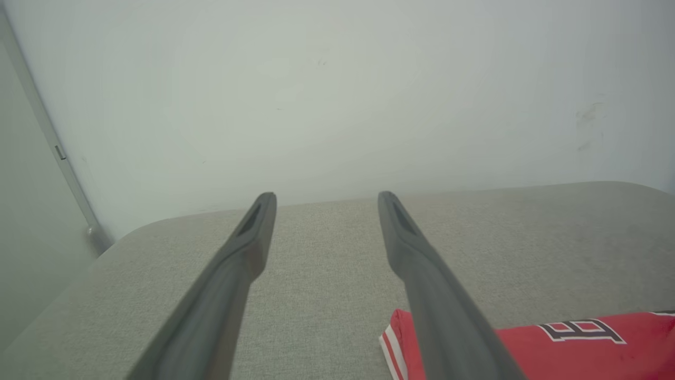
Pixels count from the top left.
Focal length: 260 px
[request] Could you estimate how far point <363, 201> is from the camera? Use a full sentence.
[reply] The range from the camera to point <363, 201> is 50 cm.
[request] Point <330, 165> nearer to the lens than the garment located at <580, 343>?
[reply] No
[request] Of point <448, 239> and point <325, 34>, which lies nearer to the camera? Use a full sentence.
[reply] In this photo, of point <448, 239> and point <325, 34>, the one closer to the camera is point <448, 239>.
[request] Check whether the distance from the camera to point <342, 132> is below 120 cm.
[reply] Yes
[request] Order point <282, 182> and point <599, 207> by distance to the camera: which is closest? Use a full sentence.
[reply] From the camera's viewpoint, the closer of point <282, 182> and point <599, 207> is point <599, 207>.
